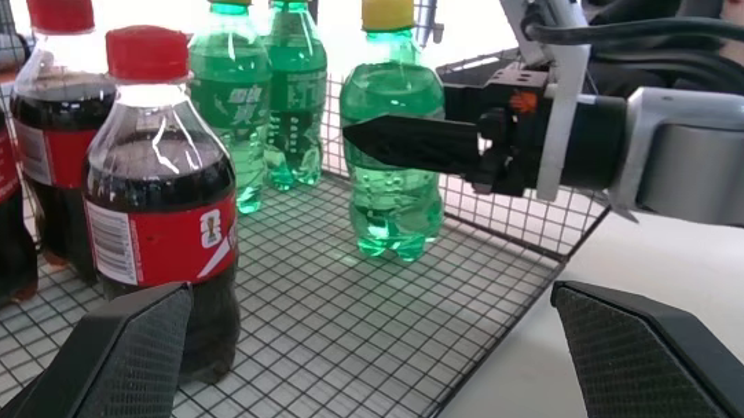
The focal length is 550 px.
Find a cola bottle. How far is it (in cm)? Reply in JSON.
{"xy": [160, 172], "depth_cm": 20.4}
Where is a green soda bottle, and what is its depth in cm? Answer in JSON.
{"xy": [293, 151], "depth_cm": 43.2}
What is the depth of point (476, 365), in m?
0.281
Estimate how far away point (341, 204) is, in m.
0.437
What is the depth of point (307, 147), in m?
0.436
